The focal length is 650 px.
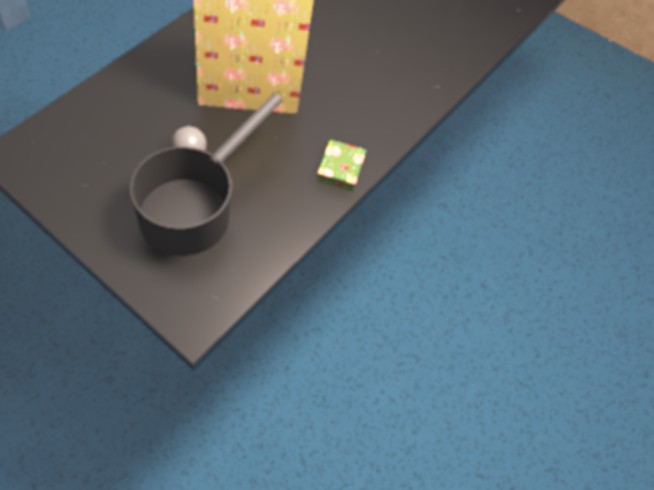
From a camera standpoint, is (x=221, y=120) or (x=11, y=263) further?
(x=11, y=263)

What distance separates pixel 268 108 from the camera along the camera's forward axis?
3.766 feet

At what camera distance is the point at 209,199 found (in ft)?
3.829

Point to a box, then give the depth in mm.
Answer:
(341,166), 1217 mm

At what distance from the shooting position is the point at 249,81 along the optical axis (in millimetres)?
1231

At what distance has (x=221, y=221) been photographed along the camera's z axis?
1085 millimetres

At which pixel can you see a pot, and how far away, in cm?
(188, 191), 117.0 cm

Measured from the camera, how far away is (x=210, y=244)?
110.9 centimetres

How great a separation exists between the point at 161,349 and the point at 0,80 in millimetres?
1195

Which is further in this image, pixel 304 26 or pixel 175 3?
pixel 175 3

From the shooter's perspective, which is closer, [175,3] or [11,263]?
[11,263]

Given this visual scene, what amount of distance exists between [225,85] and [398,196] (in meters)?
0.997

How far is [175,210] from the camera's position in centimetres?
114.5

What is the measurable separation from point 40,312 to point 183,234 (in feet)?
3.061

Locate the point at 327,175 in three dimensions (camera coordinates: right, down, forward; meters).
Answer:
(-0.003, -0.129, 1.203)

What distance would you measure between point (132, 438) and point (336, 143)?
3.070 ft

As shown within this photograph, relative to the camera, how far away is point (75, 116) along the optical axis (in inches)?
48.37

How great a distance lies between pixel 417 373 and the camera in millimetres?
1827

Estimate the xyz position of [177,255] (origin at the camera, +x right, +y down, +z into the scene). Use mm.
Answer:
(-261, 18, 1102)
